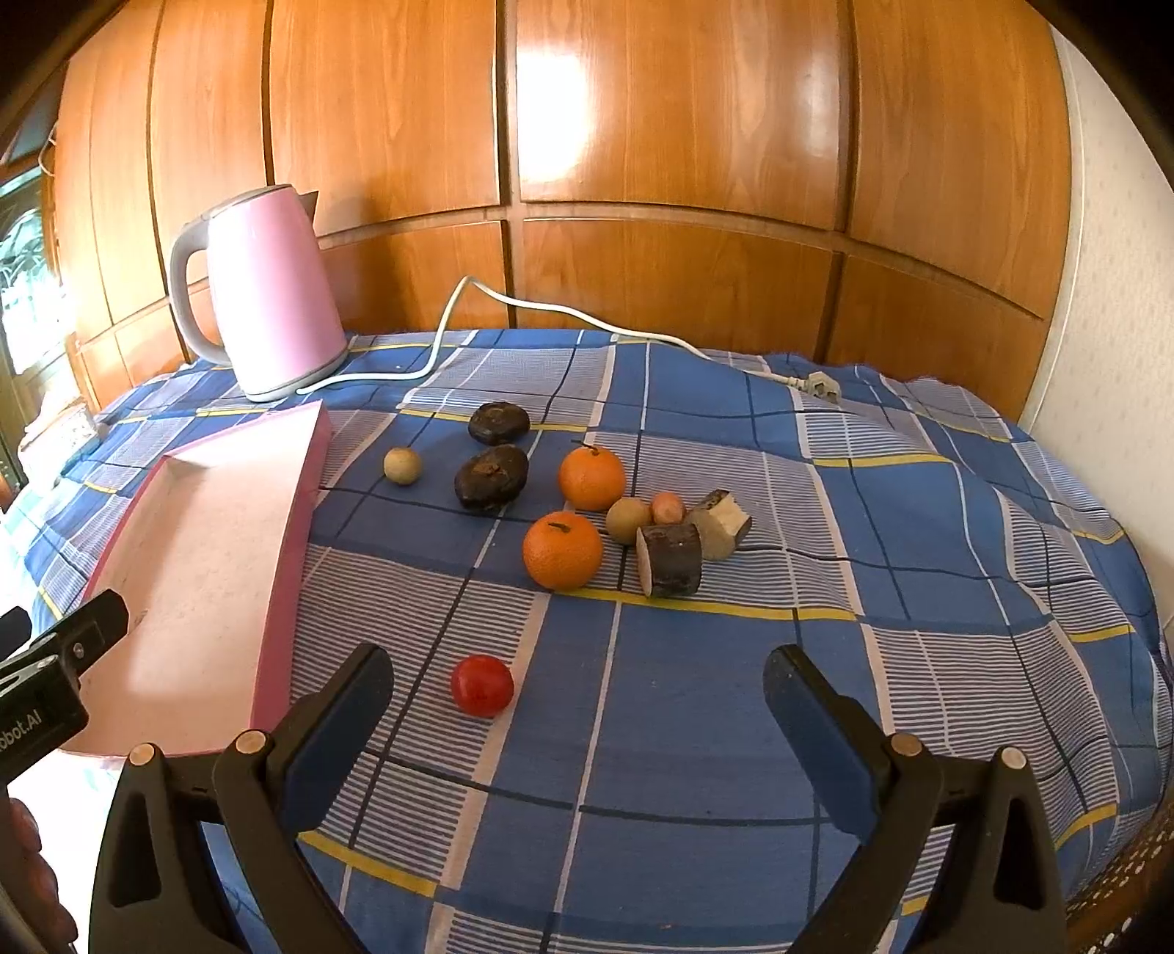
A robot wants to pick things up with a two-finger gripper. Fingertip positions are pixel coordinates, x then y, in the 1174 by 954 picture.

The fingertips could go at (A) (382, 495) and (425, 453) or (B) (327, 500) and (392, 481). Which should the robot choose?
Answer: A

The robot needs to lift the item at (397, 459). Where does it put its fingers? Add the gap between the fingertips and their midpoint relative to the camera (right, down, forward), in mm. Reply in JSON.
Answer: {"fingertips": [[372, 482], [437, 463]], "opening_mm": 47, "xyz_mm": [-117, -27, 291]}

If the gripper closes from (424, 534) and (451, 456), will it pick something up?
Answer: No

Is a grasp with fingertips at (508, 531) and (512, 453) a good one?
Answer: Yes

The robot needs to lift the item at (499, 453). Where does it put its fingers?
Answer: [[439, 496], [547, 481]]

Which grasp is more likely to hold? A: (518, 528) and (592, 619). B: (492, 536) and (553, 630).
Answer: A

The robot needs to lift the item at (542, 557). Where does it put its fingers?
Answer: [[513, 563], [611, 553]]

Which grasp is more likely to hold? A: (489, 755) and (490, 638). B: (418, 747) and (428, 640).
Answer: A

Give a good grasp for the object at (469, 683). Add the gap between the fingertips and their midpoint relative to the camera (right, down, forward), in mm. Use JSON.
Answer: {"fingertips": [[431, 708], [536, 676]], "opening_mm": 47, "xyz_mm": [-39, 75, 174]}

